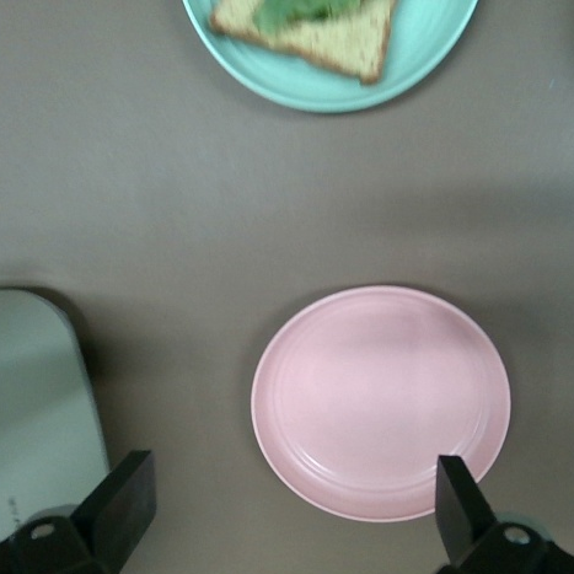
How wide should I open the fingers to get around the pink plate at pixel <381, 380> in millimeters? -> 201 millimeters.
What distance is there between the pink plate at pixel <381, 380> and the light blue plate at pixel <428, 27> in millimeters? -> 257 millimeters.
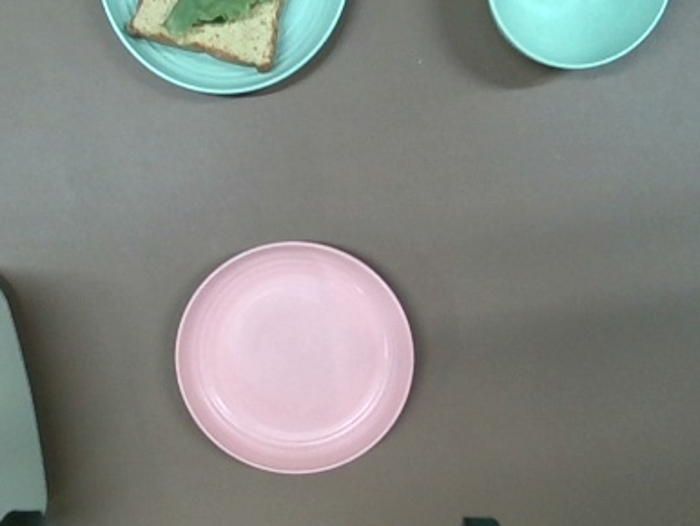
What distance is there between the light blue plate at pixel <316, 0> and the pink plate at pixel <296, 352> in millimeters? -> 288 millimeters.
